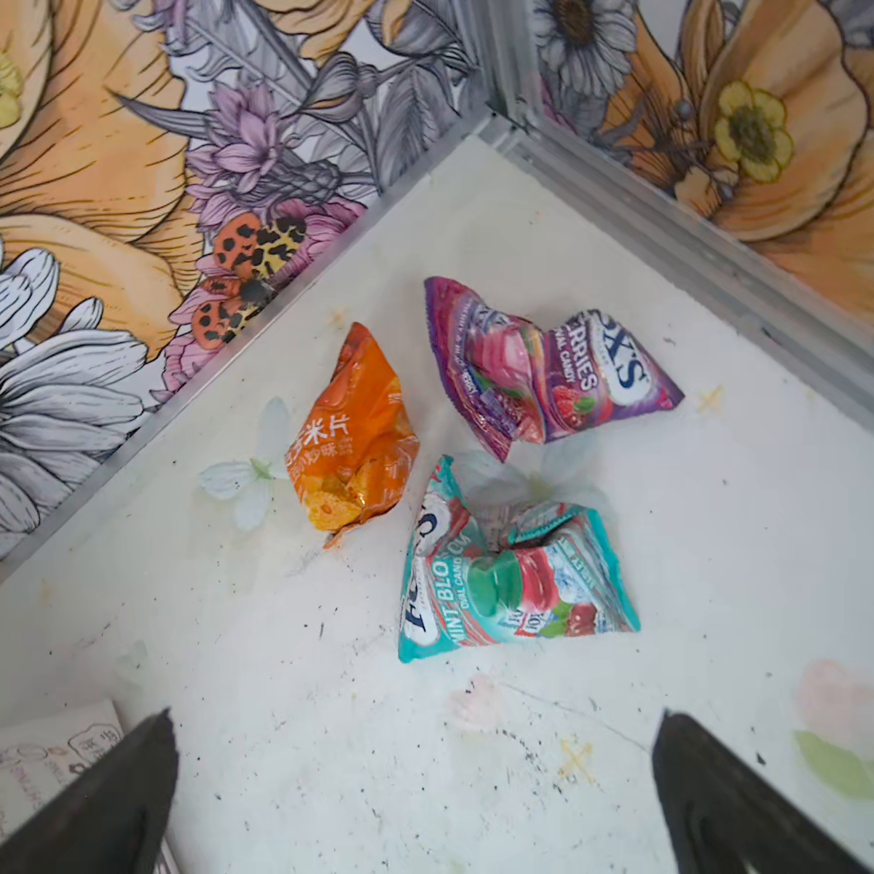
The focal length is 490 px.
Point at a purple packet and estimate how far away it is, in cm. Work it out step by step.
Location: (533, 384)
Edge pixels: (440, 377), (617, 322)
Apparent span = sqrt((617 - 440)**2 + (377 - 322)**2) = 185 px
True span ~ 11.6 cm
Depth = focal length * true span / apparent span = 490 * 11.6 / 185 = 30.7 cm
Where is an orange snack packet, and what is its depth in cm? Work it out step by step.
Location: (353, 450)
Edge pixels: (316, 527), (395, 374)
Apparent span = sqrt((395 - 316)**2 + (527 - 374)**2) = 172 px
True span ~ 11.4 cm
Depth = focal length * true span / apparent span = 490 * 11.4 / 172 = 32.5 cm
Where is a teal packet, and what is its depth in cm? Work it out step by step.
Location: (509, 572)
Edge pixels: (406, 561), (606, 534)
Apparent span = sqrt((606 - 406)**2 + (561 - 534)**2) = 202 px
True span ~ 11.7 cm
Depth = focal length * true span / apparent span = 490 * 11.7 / 202 = 28.4 cm
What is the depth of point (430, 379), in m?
0.399
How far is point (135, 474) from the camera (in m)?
0.481
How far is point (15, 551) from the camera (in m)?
0.529
